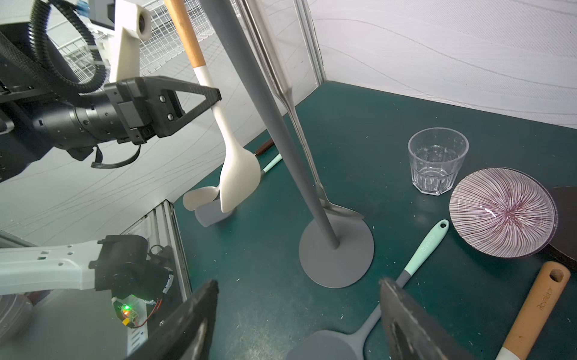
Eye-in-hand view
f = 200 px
Along the gripper's pointing direction, would the spatula located at (331, 345) lie beyond a 18 centimetres advance? Write 1 for yes and 0 for no.
0
Which direction, left or right, aligns the end effector with the spatula located at (331, 345)?
right
